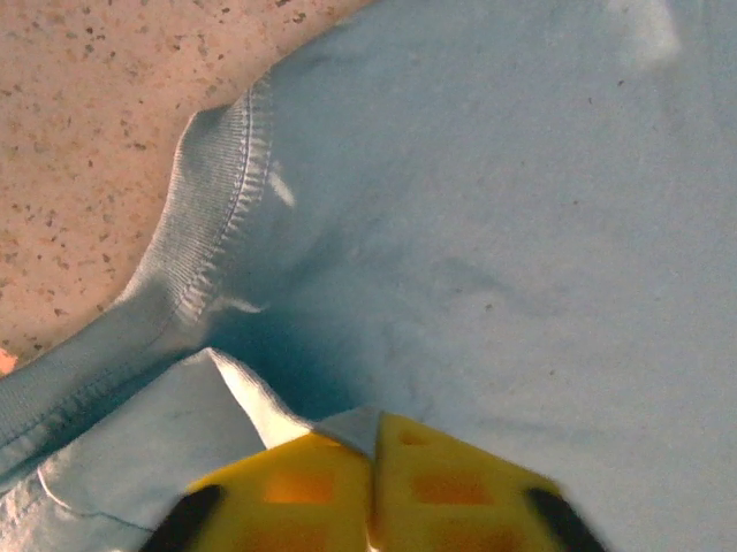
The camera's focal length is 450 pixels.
range offset the point at x=162, y=381 behind the point at x=13, y=213 (centimeters) = 2.4
range offset the point at x=477, y=299 behind the point at x=259, y=158 (centimeters) = 3.6
